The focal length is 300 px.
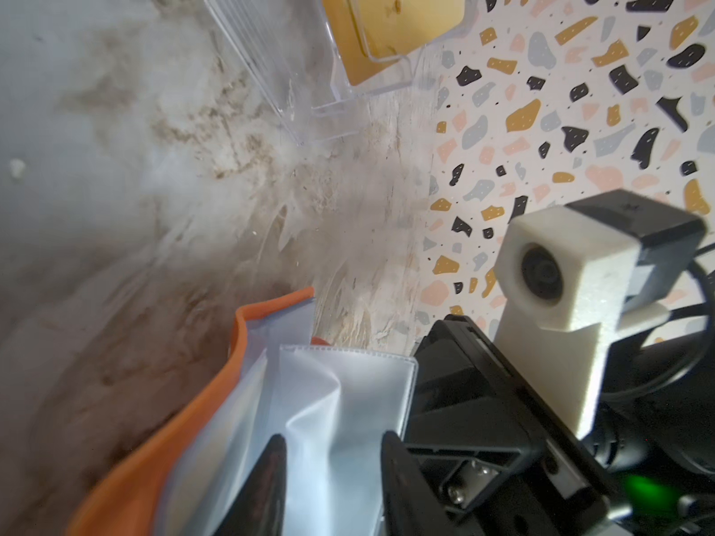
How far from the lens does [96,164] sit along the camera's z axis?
0.233ft

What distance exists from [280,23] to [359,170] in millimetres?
118

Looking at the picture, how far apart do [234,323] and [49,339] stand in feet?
0.201

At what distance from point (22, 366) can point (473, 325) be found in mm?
183

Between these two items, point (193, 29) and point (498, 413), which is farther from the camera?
point (498, 413)

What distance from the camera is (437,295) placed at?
701 millimetres

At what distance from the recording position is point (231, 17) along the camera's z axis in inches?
4.18

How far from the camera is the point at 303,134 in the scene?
158 mm

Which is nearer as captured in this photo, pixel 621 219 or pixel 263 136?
pixel 621 219

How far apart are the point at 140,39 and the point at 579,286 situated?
13.9cm

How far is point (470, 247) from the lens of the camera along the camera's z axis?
26.34 inches

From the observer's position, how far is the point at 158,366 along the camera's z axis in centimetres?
9.1

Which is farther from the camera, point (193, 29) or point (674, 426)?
point (674, 426)

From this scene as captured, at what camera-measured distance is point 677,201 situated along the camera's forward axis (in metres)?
0.571

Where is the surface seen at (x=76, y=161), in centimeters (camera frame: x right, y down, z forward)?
(-6.7, -2.4, 6.7)

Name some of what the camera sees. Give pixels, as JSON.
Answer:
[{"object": "clear rack", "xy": [281, 69]}]

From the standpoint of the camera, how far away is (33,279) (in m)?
0.061

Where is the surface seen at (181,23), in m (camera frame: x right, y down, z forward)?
(-0.053, -0.069, 0.090)
